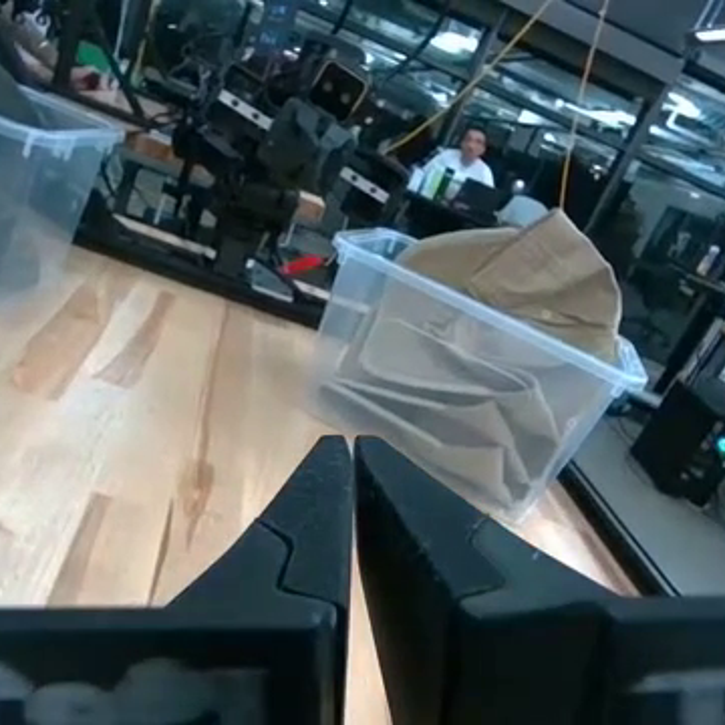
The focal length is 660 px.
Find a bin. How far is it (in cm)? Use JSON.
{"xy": [446, 379], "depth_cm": 51.3}
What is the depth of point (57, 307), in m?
0.566
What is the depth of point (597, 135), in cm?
510.7
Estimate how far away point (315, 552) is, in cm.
6.7
